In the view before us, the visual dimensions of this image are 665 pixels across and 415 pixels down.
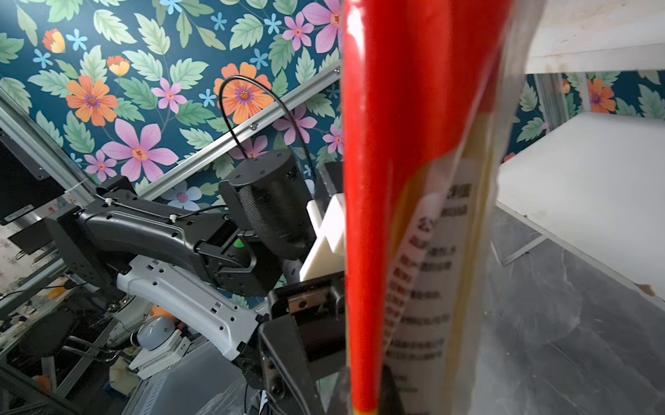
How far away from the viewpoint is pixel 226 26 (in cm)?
61.4

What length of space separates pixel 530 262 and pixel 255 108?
614 millimetres

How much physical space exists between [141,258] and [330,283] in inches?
12.91

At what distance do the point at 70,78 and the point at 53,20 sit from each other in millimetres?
91

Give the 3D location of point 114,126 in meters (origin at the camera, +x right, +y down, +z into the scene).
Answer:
(-0.451, -0.158, 0.666)

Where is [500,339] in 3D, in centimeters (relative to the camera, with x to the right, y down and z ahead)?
(24.0, 17.6, 38.8)

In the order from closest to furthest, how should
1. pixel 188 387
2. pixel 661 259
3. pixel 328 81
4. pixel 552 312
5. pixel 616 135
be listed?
pixel 661 259 → pixel 616 135 → pixel 552 312 → pixel 328 81 → pixel 188 387

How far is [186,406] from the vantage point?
665mm

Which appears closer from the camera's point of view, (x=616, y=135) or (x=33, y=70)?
(x=616, y=135)

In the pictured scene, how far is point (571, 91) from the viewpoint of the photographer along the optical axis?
2.063ft

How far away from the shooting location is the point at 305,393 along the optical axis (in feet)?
0.522

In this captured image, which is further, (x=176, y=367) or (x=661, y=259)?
(x=176, y=367)

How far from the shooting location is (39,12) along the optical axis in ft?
1.946

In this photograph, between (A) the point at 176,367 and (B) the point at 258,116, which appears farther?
(A) the point at 176,367

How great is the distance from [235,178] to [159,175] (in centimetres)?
54.4

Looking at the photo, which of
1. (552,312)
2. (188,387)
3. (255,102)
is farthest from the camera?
(188,387)

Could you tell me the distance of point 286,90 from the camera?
2.162 ft

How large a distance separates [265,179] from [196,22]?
0.528 m

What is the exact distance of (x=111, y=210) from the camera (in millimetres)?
389

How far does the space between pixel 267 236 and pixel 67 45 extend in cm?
64.5

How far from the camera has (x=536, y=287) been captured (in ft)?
1.356

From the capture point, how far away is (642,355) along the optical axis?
0.284m

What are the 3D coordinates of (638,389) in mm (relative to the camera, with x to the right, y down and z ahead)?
(317, 178, 266)
